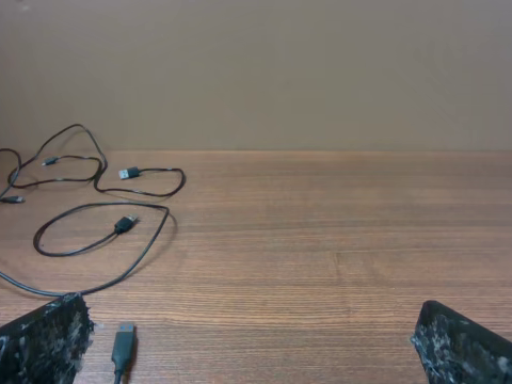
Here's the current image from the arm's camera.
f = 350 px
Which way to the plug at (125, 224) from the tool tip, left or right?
left

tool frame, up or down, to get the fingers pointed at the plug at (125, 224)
down

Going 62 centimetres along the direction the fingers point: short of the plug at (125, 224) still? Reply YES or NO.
NO

